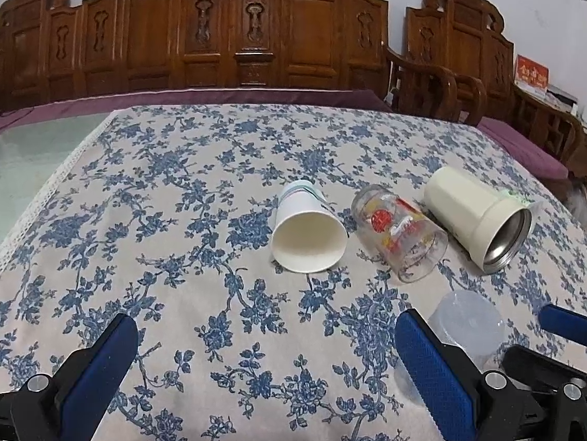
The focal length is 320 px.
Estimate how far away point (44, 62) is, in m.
1.13
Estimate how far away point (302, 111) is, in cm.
69.0
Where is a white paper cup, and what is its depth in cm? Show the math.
Position in the image: (309, 240)
Opposite edges: (275, 221), (347, 235)
Size in the image = √((347 - 275)² + (235 - 221)²) = 73 px
Actual size ≈ 6.7 cm
Depth = focal length × actual size / size in the image = 320 × 6.7 / 73 = 29.4 cm
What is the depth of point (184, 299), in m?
0.28
